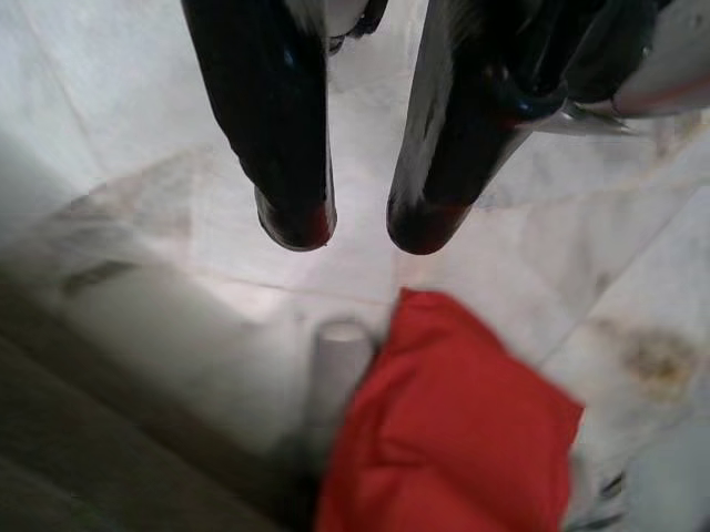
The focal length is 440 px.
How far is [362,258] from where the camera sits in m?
0.652

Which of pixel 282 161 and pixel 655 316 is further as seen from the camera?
pixel 655 316

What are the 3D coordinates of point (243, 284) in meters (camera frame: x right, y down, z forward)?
(-0.168, 0.029, 0.645)

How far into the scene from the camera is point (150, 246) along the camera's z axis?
2.026 ft

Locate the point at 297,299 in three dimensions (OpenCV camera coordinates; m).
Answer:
(-0.090, 0.053, 0.657)

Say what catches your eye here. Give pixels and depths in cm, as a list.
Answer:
- white sofa leg [338, 366]: 61.4 cm
- pillow [443, 432]: 53.1 cm

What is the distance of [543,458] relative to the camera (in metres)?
0.603

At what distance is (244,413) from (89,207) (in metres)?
0.408

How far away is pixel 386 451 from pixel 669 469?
0.662m

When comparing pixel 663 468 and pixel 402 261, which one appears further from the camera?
pixel 663 468

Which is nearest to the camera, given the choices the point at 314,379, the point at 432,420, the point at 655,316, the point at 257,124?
the point at 257,124

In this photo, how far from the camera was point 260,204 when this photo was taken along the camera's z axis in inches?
3.18

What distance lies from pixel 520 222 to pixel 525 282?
0.322 feet

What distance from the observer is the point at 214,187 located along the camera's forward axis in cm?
60.9

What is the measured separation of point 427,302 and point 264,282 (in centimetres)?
23.9

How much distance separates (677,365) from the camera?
79.4cm

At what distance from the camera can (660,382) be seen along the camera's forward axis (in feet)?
2.601

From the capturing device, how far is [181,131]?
1.943 ft
